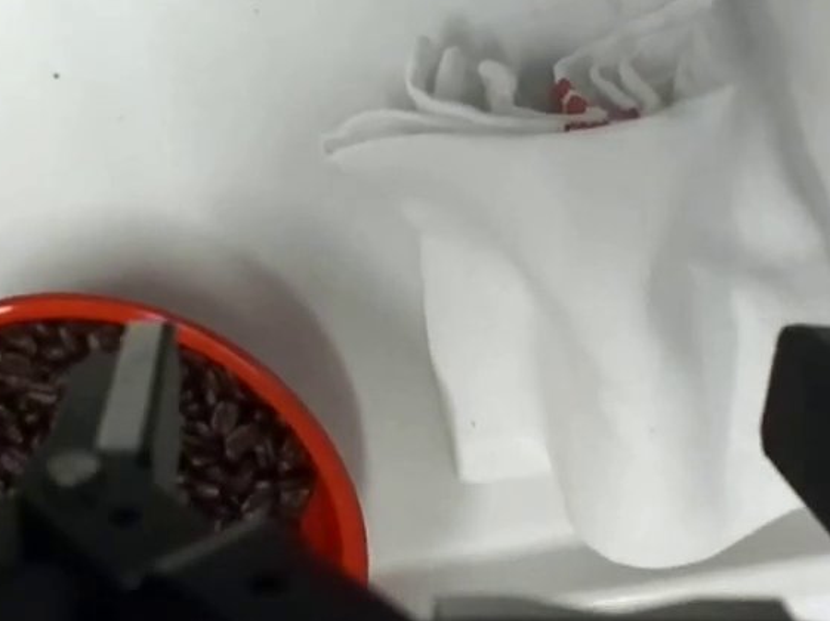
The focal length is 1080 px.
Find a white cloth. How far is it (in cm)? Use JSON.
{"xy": [626, 244], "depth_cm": 30.0}
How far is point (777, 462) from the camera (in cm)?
15.8
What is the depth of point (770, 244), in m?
0.320
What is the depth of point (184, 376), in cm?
34.0
